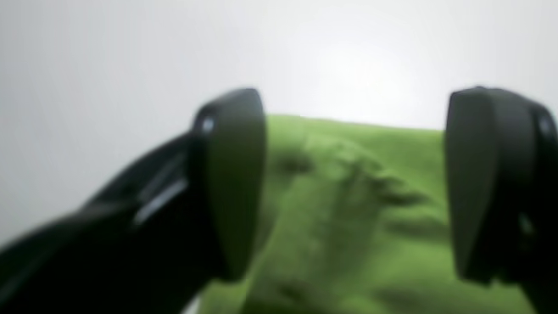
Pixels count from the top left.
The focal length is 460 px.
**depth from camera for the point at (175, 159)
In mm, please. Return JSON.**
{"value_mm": 87}

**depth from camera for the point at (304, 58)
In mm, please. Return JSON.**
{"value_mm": 233}

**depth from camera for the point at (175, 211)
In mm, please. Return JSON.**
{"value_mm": 82}

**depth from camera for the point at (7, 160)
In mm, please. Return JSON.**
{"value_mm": 237}

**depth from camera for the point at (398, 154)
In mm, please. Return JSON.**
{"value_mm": 192}

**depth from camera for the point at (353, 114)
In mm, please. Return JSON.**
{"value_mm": 211}

